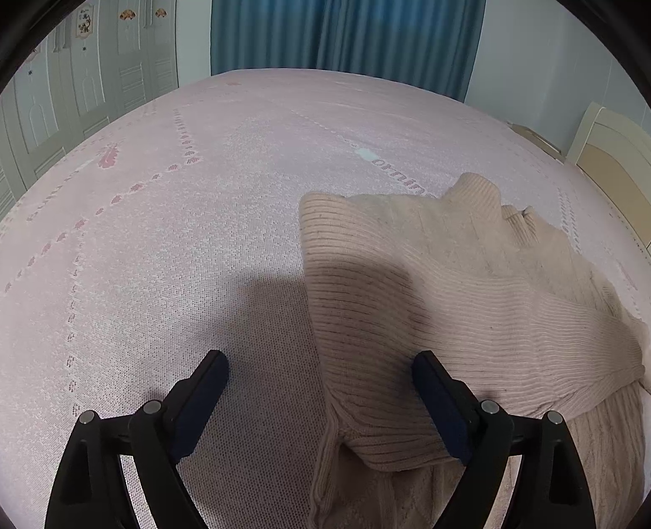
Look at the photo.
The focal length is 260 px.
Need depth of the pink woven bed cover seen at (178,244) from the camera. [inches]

~6.3 in

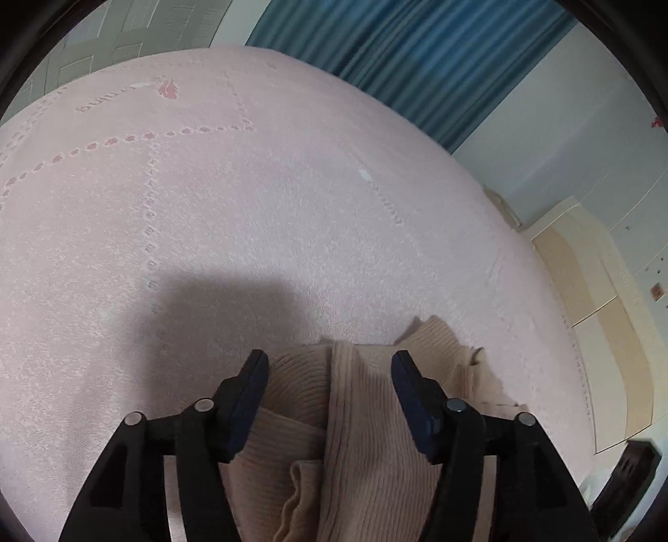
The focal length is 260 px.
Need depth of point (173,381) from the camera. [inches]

~4.7 in

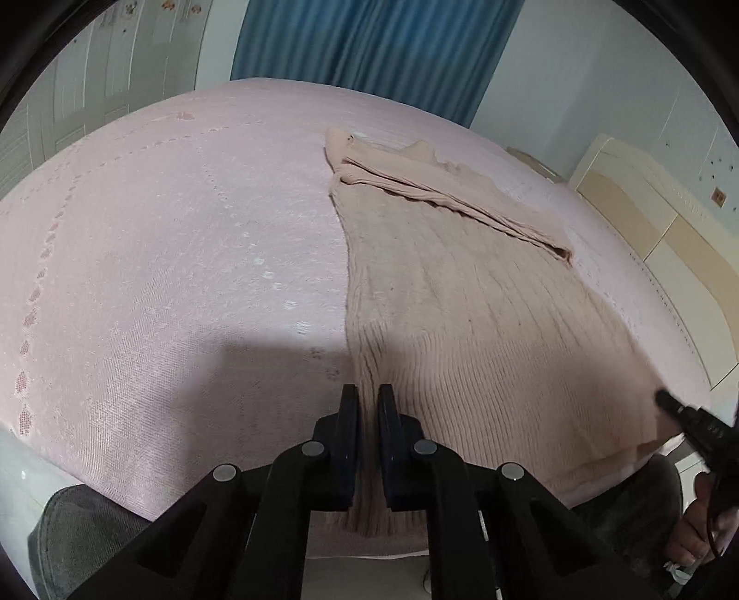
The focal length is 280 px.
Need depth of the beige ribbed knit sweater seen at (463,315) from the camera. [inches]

~7.5 in

